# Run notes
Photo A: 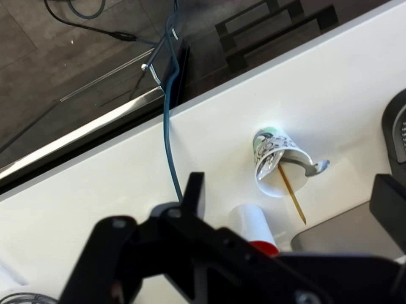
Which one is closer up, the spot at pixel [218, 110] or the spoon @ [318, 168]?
the spoon @ [318, 168]
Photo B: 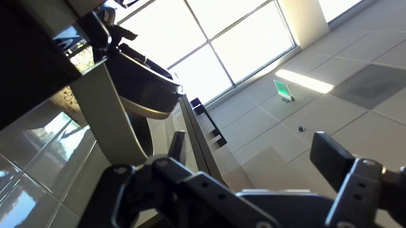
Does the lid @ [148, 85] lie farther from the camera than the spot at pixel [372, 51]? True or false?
false
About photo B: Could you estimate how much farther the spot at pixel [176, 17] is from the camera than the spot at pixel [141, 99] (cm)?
367.6 centimetres
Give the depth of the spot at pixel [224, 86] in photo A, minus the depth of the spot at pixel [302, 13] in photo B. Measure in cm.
-332.7 centimetres
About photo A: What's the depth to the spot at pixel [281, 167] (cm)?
48.0 centimetres
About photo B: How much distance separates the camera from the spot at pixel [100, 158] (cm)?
80.1 centimetres
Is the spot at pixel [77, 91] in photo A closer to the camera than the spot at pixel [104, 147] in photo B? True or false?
false
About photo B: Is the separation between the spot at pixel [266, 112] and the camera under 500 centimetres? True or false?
true
